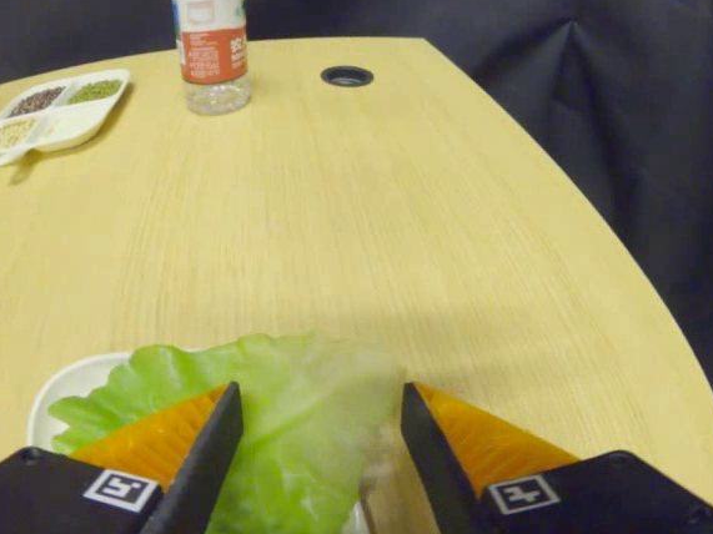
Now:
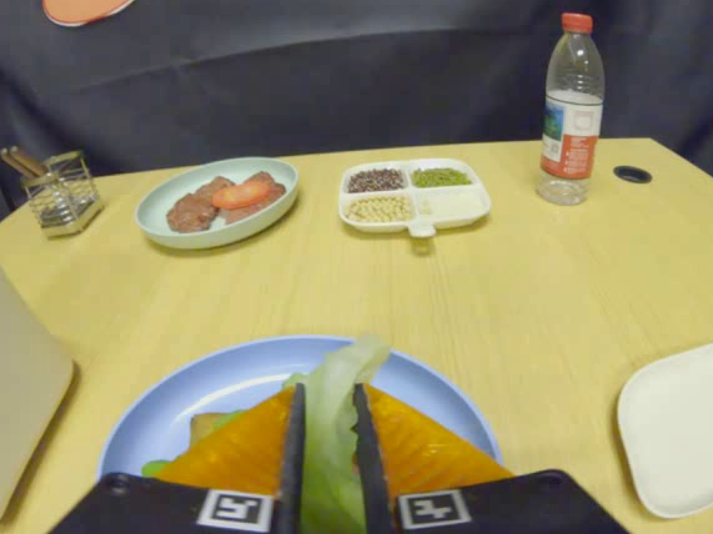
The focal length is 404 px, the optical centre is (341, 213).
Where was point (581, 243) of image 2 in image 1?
[178, 163]
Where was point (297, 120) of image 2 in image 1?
[33, 44]
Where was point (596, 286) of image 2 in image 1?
[145, 219]
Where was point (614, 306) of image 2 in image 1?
[148, 248]
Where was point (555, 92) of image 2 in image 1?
out of view
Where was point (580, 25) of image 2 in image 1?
out of view
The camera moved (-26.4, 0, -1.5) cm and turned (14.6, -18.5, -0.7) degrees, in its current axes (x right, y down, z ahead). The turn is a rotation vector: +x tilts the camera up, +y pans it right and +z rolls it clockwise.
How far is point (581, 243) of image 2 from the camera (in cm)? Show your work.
Match in image 1: (178, 163)
Lens distortion: too large to triangulate
Depth ≈ 34.6 cm
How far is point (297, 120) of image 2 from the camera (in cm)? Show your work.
Match in image 1: (33, 44)
Lens distortion: too large to triangulate
Depth ≈ 71.2 cm
